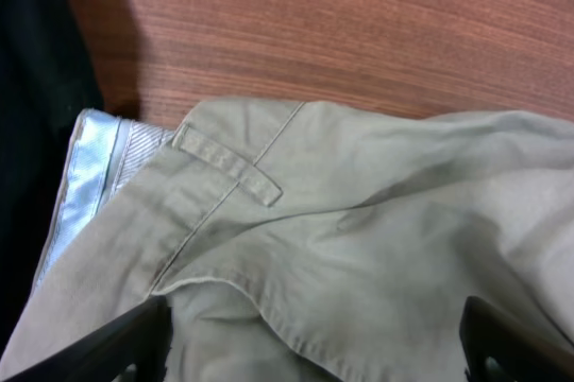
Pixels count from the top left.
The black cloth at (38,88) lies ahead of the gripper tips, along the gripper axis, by 7.2cm.
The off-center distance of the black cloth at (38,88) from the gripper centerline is 11.3cm left.
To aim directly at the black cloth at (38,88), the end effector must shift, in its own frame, up.
